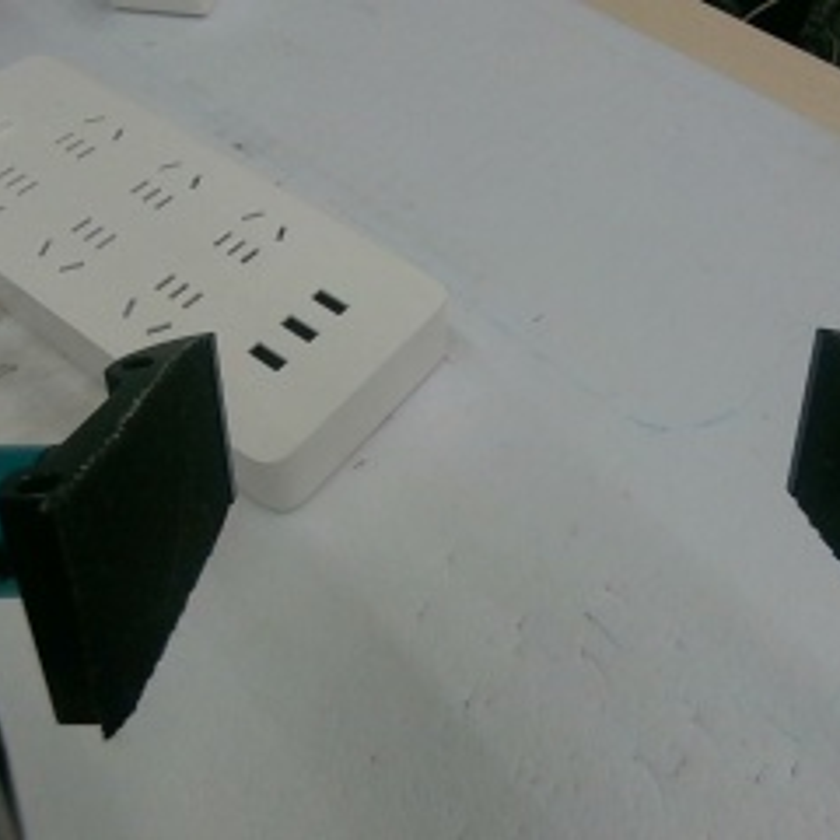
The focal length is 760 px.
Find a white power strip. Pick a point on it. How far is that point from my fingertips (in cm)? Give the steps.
Where the fingertips would meet: pixel (510, 477), depth ≈ 11.2 cm
White power strip: pixel (134, 243), depth ≈ 25.1 cm
Ahead = object depth − fingertip depth = 25.1 − 11.2 = 13.9 cm
Right of the fingertips ≈ -11.3 cm
Down from the fingertips ≈ -6.7 cm
Distance = √(ahead² + right² + down²) = √(13.9² + (-11.3)² + (-6.7)²) = 19.1 cm
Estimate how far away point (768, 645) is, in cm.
21.7
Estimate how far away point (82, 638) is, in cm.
7.4
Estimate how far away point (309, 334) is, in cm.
23.3
